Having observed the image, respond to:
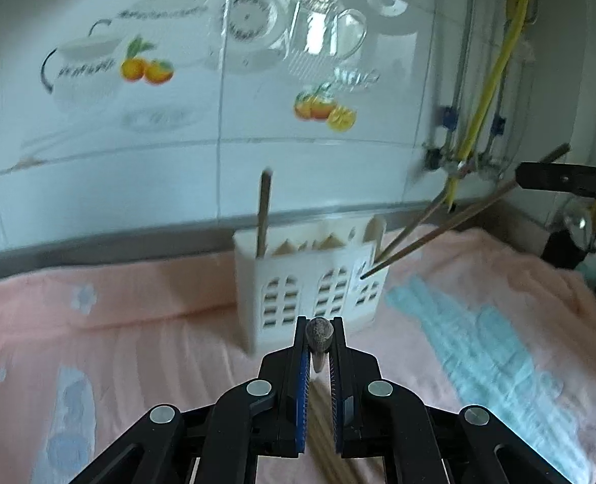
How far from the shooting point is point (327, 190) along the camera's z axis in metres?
0.480

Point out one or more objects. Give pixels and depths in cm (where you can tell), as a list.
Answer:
- brown chopstick (320, 335)
- pink towel (113, 351): 33.2 cm
- white slotted utensil holder (313, 290): 34.0 cm
- yellow hose (490, 86): 43.3 cm

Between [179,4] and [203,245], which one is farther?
[203,245]

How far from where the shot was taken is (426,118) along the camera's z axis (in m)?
0.485

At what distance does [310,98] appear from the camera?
396 millimetres

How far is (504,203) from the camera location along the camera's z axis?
64.8cm

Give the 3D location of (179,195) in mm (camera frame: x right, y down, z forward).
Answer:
(-156, -61, 389)

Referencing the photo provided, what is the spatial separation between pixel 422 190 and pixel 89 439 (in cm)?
64.7

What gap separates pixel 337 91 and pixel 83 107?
1.107 feet

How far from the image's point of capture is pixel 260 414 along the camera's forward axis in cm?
7.4

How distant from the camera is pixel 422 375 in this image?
0.346 metres

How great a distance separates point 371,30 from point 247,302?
40.8cm

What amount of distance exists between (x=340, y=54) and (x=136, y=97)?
0.897ft

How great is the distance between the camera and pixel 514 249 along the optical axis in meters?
0.619

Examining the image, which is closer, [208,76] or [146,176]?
[208,76]

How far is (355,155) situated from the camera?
47.0 centimetres

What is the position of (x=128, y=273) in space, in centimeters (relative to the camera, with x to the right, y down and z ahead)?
(-22.1, 3.9, 36.5)

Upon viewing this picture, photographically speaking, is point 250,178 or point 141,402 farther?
point 250,178
